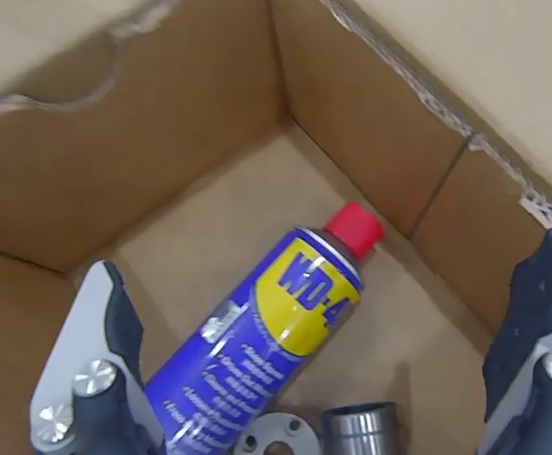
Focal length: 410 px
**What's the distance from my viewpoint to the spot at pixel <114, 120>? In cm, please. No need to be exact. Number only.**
24

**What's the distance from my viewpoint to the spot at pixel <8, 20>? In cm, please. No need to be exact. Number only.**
20

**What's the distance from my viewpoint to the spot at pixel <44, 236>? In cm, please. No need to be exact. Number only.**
29

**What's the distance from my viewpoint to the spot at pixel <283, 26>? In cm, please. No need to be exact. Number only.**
24

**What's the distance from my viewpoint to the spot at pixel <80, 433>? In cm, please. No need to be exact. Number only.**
8

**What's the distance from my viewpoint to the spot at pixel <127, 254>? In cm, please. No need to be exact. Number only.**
33

